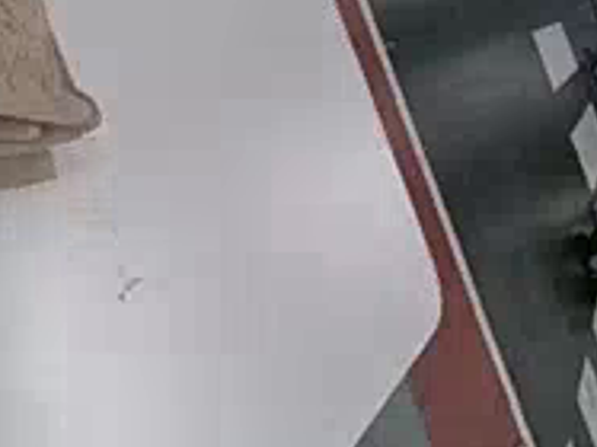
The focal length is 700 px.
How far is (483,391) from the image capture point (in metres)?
3.178

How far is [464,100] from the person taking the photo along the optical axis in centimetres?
409.1

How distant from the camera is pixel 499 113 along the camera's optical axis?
15.334ft

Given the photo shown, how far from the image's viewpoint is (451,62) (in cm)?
408.7

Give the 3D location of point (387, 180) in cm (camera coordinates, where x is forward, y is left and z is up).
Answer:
(53.6, -6.5, 3.3)

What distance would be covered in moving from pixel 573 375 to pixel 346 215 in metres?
4.230

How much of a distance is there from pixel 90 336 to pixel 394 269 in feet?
0.926

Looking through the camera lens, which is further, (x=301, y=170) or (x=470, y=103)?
(x=470, y=103)

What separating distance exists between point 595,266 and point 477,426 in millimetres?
2721

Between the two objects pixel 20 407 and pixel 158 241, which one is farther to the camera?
pixel 158 241

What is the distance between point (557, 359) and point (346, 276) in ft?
13.136

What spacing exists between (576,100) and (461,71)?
337.0 cm

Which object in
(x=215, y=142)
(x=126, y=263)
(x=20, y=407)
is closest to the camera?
(x=20, y=407)

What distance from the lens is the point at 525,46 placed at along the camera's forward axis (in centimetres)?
587.9

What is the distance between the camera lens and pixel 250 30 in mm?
426

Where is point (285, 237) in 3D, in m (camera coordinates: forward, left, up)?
(0.401, 0.009, -0.008)

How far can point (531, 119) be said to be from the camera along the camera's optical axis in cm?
535.0

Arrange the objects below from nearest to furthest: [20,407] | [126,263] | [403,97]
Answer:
[20,407] < [126,263] < [403,97]

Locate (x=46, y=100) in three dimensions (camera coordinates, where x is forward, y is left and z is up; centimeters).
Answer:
(26.8, 10.2, 5.0)

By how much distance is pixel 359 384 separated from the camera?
0.426m

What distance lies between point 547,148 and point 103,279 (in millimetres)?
5564

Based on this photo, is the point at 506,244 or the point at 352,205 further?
the point at 506,244

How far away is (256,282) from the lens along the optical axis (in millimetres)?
368
